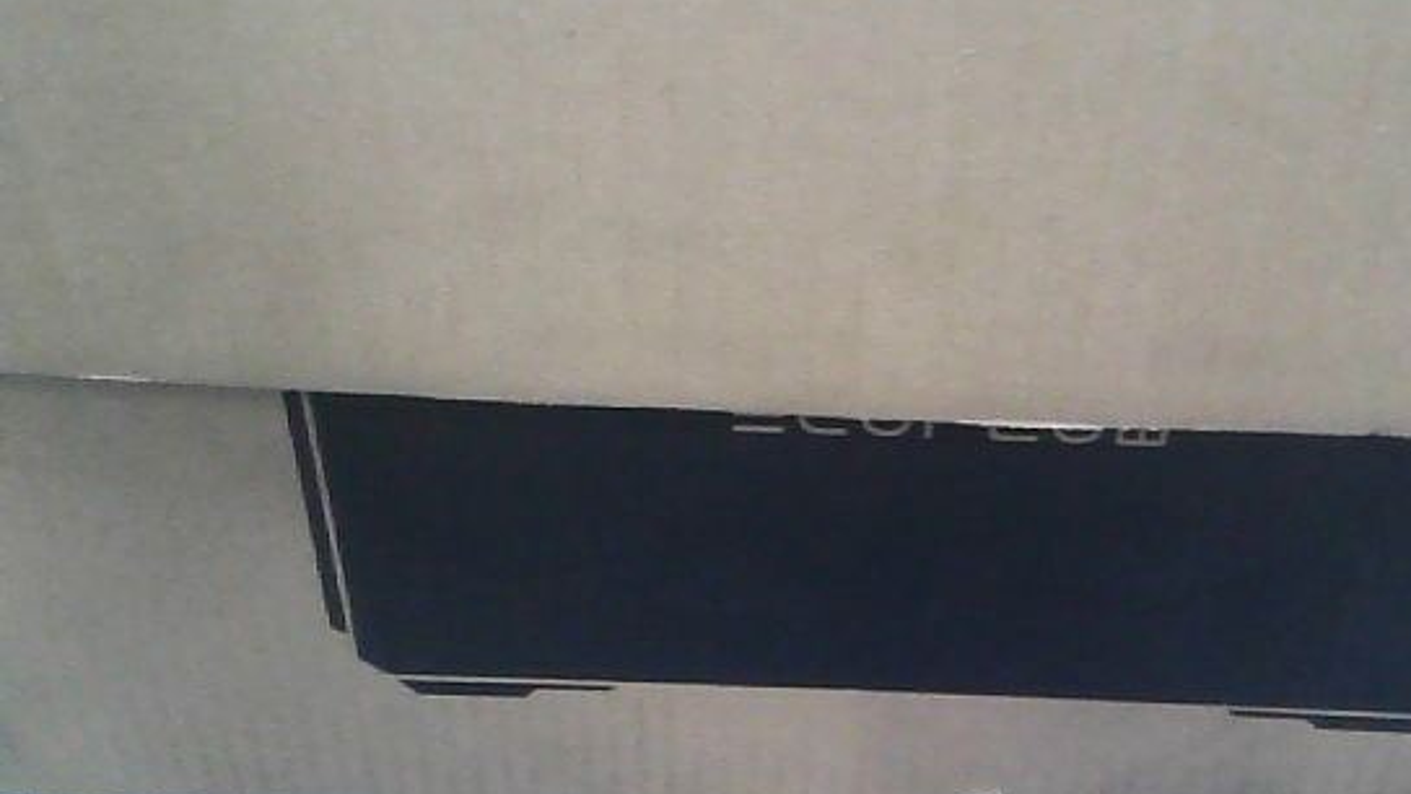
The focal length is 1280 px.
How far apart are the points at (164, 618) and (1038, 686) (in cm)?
18.7
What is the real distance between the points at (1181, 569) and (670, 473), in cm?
10.5
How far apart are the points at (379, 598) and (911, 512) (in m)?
0.11
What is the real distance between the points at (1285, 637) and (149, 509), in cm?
23.5
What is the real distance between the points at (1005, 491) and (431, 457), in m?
0.11
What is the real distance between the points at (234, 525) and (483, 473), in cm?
5.4
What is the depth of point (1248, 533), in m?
0.26
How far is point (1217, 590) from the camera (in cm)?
26.3
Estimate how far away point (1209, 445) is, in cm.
24.7
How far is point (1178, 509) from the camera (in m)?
0.25
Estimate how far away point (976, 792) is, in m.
0.29
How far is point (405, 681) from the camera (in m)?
0.28
